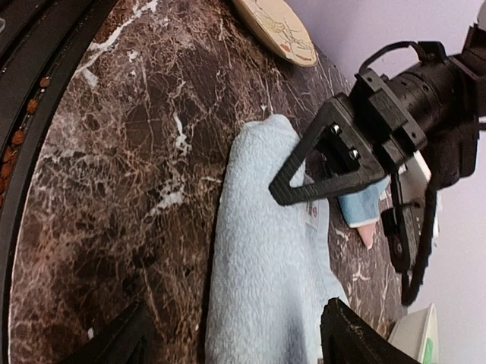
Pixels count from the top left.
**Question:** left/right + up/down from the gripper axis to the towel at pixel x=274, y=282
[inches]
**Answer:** 0.9 inches to the right, 1.1 inches down

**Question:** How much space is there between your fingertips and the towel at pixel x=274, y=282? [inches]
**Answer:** 2.2 inches

